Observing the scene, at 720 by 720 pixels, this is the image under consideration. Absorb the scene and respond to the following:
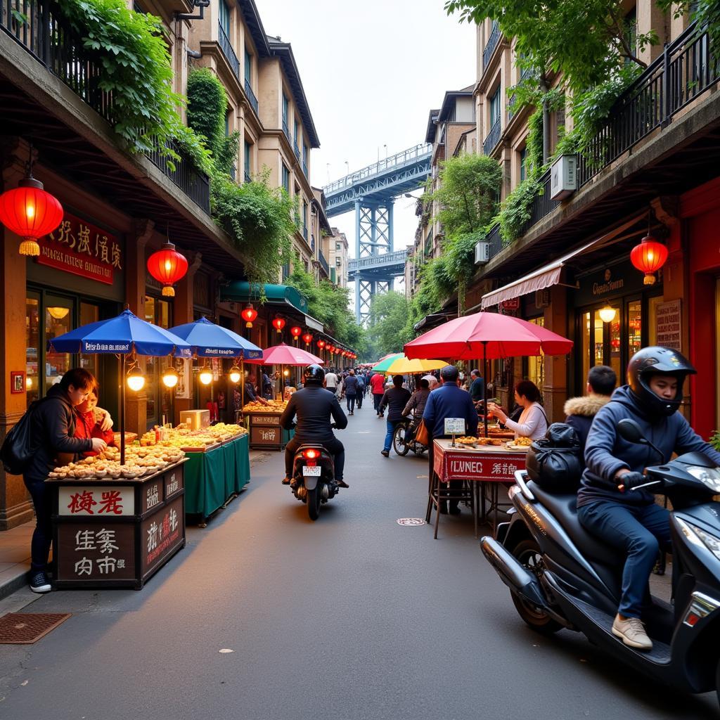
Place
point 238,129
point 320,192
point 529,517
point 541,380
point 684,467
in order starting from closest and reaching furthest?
point 684,467, point 529,517, point 541,380, point 238,129, point 320,192

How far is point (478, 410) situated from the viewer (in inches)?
559

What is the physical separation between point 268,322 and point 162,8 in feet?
48.2

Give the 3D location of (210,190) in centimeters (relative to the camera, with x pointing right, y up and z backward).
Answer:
(-383, 435, -1469)

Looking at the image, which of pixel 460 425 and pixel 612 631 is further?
pixel 460 425

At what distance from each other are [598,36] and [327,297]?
30162mm

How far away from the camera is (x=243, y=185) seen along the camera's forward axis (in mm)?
16875

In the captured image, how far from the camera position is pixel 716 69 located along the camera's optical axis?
6.66 metres

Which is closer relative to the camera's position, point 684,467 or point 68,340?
point 684,467

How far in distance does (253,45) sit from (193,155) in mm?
15681

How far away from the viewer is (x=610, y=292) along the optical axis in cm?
1224

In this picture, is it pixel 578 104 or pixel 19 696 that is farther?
pixel 578 104

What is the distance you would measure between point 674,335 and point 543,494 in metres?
5.96

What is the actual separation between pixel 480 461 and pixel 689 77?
5.79 metres

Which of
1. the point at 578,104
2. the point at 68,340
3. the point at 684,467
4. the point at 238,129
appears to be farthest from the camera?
the point at 238,129

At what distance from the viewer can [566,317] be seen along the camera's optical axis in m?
15.2

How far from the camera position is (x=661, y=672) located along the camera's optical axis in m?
3.08

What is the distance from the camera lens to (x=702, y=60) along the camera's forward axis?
6891 millimetres

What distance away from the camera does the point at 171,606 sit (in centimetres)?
502

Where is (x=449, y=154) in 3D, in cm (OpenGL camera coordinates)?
(557, 1278, -3559)

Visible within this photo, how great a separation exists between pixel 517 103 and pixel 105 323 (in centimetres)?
969

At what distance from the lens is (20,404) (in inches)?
302

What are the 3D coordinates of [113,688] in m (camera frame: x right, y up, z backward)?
(-1.57, -2.09, -3.64)
